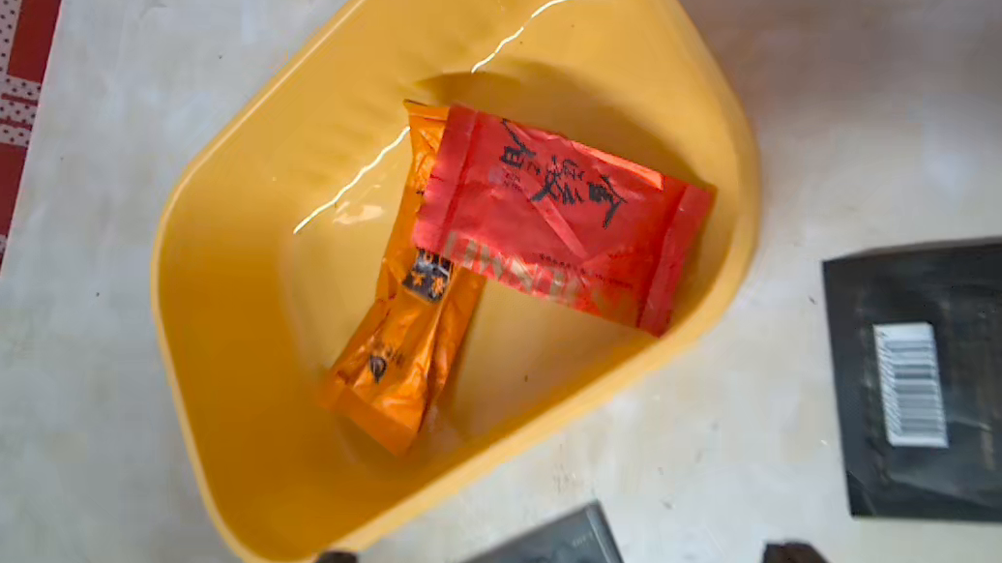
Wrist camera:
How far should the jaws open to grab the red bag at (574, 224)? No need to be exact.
0.05m

